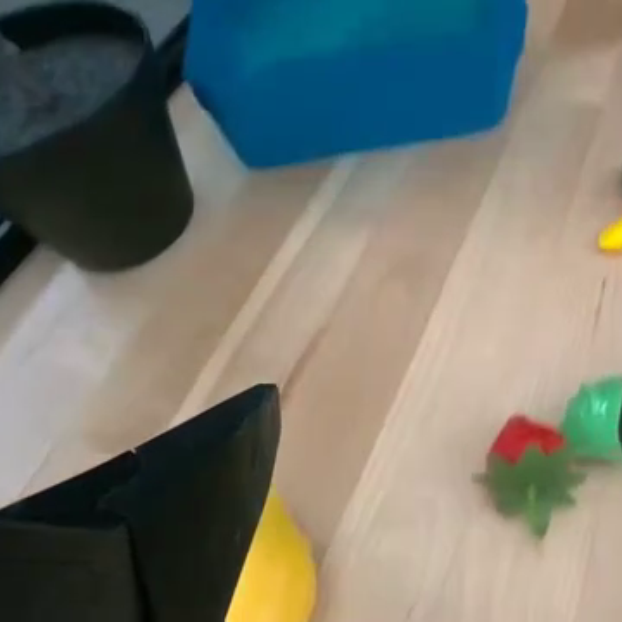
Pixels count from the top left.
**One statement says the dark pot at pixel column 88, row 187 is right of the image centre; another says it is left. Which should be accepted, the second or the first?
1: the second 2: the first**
1

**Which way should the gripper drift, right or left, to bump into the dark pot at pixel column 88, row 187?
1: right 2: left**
2

